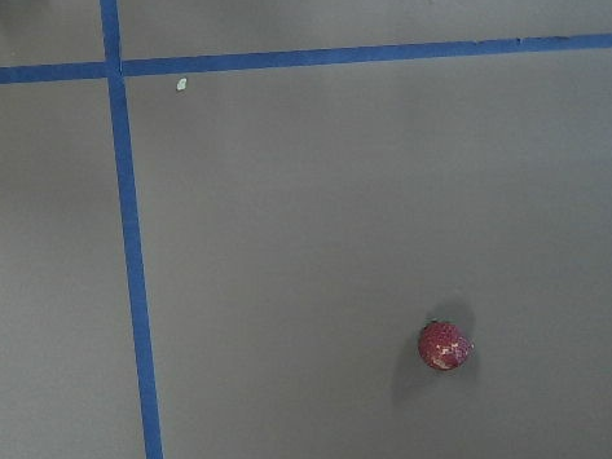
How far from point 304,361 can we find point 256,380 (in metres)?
0.032

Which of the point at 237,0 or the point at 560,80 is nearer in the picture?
the point at 237,0

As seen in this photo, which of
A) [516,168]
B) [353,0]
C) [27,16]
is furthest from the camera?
[516,168]

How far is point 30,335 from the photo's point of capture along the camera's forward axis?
0.350 meters

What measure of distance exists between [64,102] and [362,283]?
0.215 meters

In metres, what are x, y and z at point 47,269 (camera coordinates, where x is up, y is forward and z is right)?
(-0.024, 0.351, -0.153)

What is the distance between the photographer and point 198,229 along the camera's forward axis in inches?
14.52

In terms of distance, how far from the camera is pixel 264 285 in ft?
1.239

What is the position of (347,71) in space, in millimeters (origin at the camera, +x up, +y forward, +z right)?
(101, 386, 26)

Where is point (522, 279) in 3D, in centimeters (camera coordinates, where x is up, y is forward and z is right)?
(-3.4, 41.3, 14.5)

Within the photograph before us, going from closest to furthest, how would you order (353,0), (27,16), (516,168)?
(27,16), (353,0), (516,168)

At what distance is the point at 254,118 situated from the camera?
0.374m

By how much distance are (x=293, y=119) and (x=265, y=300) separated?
0.379 ft

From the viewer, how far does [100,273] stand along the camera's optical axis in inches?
14.06

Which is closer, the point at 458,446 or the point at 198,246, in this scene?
the point at 198,246

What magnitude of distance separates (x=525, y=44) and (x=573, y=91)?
0.047 metres

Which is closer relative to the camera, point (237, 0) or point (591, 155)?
point (237, 0)

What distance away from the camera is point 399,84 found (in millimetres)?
393

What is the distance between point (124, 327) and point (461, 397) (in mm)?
223

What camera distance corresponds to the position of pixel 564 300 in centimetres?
42.0

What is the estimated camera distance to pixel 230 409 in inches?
14.76

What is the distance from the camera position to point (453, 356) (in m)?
0.370

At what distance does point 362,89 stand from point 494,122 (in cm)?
9.3
